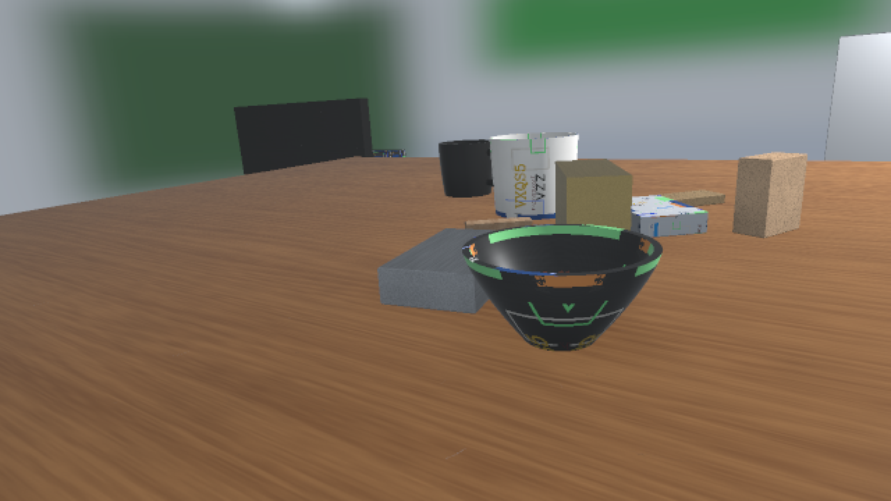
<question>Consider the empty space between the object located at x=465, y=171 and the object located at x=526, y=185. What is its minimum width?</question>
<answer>2.7 cm.</answer>
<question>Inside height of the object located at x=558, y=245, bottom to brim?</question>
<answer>4.5 cm.</answer>
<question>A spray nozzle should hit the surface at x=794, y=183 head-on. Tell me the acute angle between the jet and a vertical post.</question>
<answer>90 degrees.</answer>
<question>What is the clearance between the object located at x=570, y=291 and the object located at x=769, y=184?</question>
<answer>21.6 cm.</answer>
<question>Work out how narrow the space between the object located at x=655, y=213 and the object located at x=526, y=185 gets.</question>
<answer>3.6 cm.</answer>
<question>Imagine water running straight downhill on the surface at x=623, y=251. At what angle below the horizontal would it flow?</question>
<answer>64 degrees.</answer>
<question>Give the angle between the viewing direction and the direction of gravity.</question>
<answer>75 degrees.</answer>
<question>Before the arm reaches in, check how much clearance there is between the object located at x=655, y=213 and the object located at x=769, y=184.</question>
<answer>2.1 cm.</answer>
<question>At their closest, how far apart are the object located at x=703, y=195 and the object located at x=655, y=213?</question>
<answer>2.8 cm.</answer>
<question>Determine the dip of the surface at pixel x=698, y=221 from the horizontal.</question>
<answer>90 degrees.</answer>
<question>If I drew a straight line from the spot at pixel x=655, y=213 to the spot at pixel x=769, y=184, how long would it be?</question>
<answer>9.0 cm.</answer>
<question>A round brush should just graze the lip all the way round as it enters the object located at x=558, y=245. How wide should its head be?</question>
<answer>9.2 cm.</answer>
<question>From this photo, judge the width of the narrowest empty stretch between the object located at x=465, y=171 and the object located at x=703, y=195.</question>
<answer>18.0 cm.</answer>
